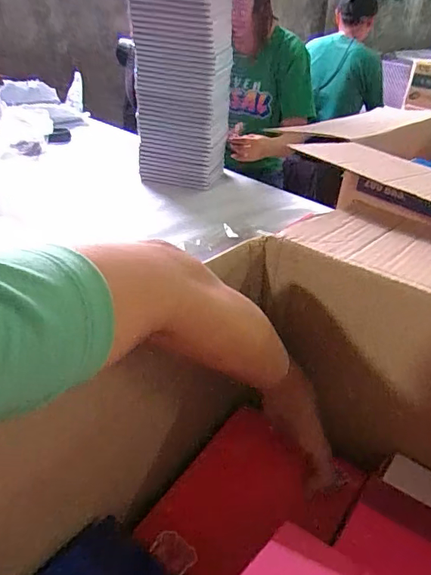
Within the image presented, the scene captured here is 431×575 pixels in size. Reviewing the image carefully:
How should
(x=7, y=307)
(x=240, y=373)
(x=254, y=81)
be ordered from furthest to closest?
(x=254, y=81)
(x=240, y=373)
(x=7, y=307)

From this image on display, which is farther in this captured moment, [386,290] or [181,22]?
[181,22]

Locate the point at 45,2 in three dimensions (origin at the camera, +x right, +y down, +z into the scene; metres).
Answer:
(-0.711, -1.203, 2.116)

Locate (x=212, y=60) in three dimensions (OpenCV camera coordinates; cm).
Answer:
(-0.4, -53.4, 114.5)

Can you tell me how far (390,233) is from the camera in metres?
0.48

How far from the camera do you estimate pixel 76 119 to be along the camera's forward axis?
5.049 feet

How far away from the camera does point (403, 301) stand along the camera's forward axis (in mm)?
396

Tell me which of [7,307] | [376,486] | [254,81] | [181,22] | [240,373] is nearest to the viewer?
[7,307]

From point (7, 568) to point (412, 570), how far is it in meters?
0.29

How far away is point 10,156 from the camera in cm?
137.3

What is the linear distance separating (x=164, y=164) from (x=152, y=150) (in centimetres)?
4.4

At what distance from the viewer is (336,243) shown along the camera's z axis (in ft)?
1.47

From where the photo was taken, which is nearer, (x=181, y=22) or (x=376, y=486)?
(x=376, y=486)

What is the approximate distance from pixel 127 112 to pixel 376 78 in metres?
1.13

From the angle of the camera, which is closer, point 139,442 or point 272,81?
point 139,442

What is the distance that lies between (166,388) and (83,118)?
1.35 metres

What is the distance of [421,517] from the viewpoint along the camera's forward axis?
393 millimetres

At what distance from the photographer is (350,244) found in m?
0.45

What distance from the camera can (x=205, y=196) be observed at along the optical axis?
1.24m

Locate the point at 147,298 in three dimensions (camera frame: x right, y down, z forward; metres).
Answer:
(-0.039, 0.007, 0.286)

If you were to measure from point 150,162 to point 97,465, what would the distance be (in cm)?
98.2

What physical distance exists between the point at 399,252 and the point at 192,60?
892 mm

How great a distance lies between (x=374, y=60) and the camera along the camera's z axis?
183.4 centimetres
